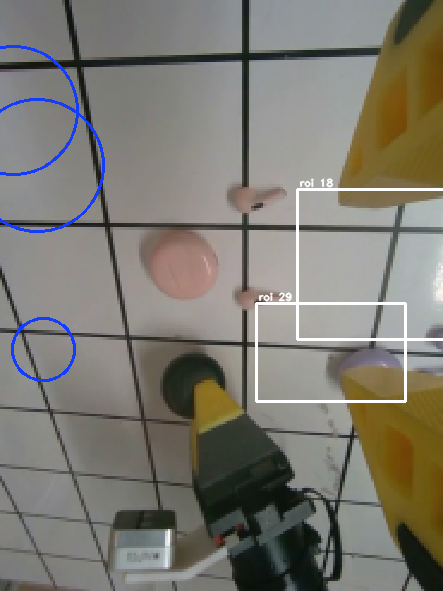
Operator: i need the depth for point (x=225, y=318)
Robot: It's 0.290 m away.
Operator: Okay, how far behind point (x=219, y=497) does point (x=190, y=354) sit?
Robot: 0.073 m, approximately.
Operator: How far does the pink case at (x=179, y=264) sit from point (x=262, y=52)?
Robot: It comes to 0.135 m.
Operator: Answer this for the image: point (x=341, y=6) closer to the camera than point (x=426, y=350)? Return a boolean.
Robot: True
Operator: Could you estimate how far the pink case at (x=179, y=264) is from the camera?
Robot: It's about 0.250 m away.
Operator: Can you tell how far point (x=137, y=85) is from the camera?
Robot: It's 0.217 m away.
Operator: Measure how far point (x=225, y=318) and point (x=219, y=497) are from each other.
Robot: About 0.126 m, straight-line.
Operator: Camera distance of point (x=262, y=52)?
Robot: Roughly 0.202 m from the viewpoint.
